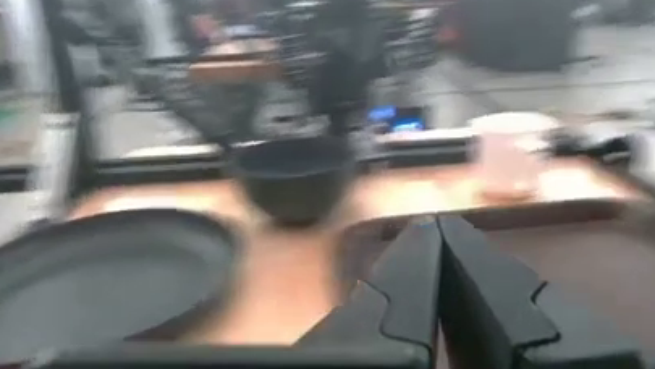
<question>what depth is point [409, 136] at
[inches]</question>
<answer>Point [409, 136] is at a depth of 34.6 inches.</answer>
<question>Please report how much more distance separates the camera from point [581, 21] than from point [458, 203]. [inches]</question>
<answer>The distance from the camera to point [581, 21] exceeds that to point [458, 203] by 141.7 inches.</answer>
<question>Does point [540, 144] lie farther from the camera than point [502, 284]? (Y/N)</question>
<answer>Y</answer>
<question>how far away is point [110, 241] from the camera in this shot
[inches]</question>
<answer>The range from the camera to point [110, 241] is 22.5 inches.</answer>
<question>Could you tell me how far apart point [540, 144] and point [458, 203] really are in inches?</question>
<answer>The 3D distance between point [540, 144] and point [458, 203] comes to 4.8 inches.</answer>
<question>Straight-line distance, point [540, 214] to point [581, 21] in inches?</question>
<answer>Measured in 3D, the distance from point [540, 214] to point [581, 21] is 173.3 inches.</answer>
